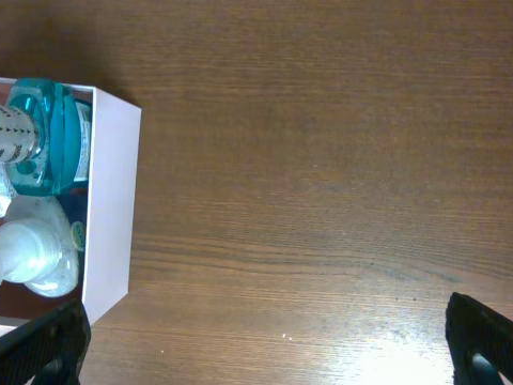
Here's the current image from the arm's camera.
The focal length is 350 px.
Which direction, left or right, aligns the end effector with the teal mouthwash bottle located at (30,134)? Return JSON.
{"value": "left"}
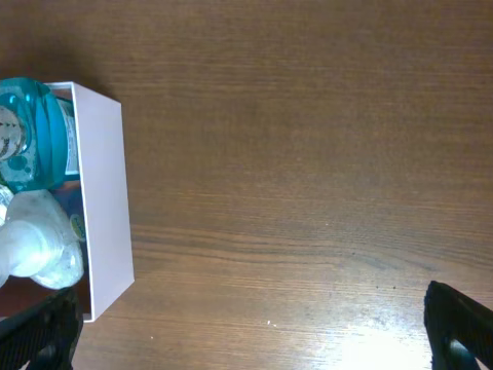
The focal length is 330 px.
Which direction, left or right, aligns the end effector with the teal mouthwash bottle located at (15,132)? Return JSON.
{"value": "left"}
